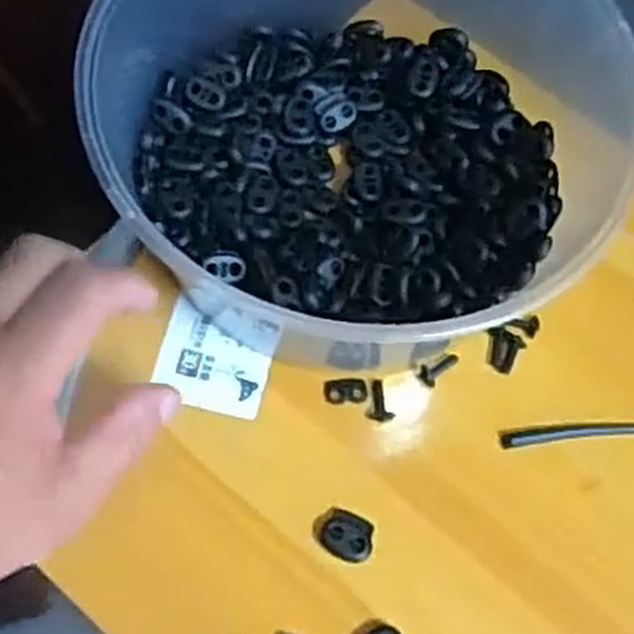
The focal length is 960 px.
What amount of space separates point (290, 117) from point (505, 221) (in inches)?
4.60

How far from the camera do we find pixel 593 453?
0.42m

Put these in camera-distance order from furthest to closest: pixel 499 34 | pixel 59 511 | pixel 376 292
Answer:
pixel 499 34
pixel 376 292
pixel 59 511

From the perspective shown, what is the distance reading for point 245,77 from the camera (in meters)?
0.47

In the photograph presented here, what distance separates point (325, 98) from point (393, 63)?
0.04 metres

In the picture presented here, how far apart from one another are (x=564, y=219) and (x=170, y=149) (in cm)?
18.2

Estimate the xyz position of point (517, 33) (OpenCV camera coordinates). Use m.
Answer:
(0.098, -0.138, 0.463)

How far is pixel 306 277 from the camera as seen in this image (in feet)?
1.35

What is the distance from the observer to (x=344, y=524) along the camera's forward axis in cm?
39.9

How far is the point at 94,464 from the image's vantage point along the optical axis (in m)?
0.35

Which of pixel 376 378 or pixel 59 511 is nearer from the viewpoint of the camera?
pixel 59 511

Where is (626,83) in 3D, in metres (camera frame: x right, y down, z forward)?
(0.128, -0.097, 0.396)

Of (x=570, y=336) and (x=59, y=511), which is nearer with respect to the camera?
(x=59, y=511)

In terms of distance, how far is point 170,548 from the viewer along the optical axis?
40.0 cm

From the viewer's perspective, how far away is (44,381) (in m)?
0.32

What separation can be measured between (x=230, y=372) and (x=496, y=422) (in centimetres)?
12.1

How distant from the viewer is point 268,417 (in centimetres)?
42.3

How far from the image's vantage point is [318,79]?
0.48 meters

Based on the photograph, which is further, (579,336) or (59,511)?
(579,336)

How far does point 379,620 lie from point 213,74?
26.0 cm

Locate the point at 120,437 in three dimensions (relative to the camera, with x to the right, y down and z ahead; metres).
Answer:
(-0.073, 0.044, 0.353)

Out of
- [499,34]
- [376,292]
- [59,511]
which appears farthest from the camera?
[499,34]

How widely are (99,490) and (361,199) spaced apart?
0.632ft
